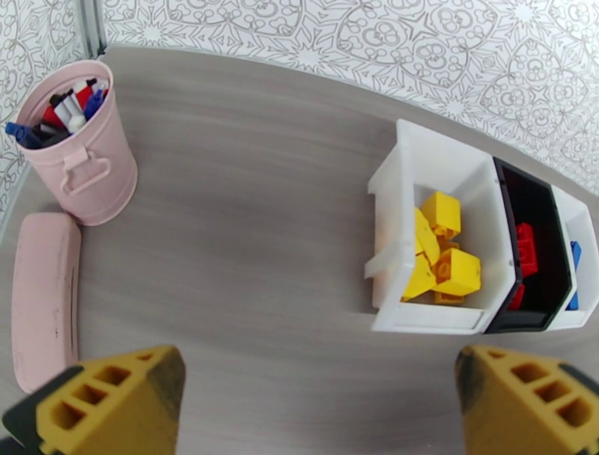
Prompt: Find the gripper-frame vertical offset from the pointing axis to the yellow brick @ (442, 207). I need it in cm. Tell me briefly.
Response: It's 4.4 centimeters down.

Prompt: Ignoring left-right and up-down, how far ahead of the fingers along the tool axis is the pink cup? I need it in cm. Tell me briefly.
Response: Approximately 11.5 centimeters.

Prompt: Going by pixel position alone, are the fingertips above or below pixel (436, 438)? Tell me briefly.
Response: The fingertips appear above pixel (436, 438) in the image.

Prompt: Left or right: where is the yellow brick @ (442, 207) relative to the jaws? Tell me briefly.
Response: Going by the photo, right.

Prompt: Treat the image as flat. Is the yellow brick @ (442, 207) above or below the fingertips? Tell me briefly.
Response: The yellow brick @ (442, 207) appears above the fingertips in the image.

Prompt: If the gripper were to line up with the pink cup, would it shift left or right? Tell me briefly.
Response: Left, judging by the image.

